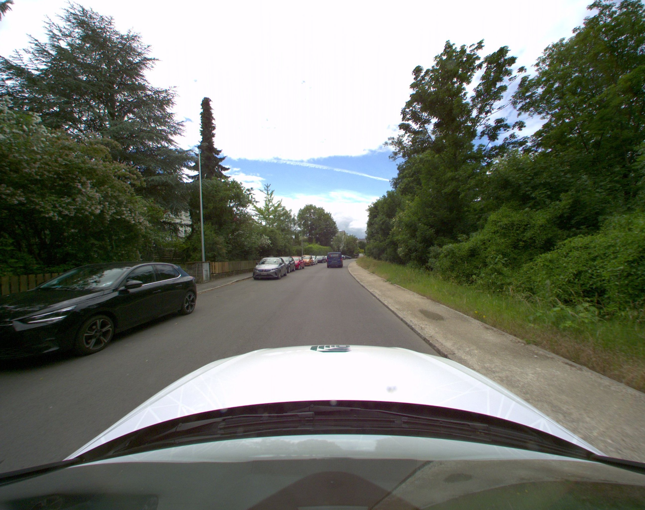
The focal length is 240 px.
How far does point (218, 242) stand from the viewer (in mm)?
16085

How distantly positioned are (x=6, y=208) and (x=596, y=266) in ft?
42.9

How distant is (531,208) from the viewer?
1084 cm

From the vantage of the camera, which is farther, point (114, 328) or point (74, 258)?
point (74, 258)

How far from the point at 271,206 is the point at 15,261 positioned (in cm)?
3875

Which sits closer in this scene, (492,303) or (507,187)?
(492,303)

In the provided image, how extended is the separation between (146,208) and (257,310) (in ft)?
21.4

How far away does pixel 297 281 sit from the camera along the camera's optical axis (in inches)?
568

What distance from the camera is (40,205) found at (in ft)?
19.5

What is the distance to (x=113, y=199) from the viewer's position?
25.1ft

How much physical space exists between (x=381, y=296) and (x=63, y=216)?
9.20 metres

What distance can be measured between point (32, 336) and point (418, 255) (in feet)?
52.5

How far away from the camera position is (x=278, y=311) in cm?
687

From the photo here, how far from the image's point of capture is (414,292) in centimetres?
887

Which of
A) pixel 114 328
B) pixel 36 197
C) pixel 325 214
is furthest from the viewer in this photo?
pixel 325 214

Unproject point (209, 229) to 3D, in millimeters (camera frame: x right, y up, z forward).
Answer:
(-8553, 1747, 17533)

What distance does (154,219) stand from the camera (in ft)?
32.0

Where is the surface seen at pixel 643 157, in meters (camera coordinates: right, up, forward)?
(6.95, 2.09, 5.30)

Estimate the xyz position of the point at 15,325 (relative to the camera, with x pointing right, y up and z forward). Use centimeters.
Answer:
(-447, -102, 346)

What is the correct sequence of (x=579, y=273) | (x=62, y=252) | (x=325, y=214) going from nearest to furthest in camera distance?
(x=579, y=273)
(x=62, y=252)
(x=325, y=214)

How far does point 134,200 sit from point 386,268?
47.8ft

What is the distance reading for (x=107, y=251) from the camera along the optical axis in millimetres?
8043
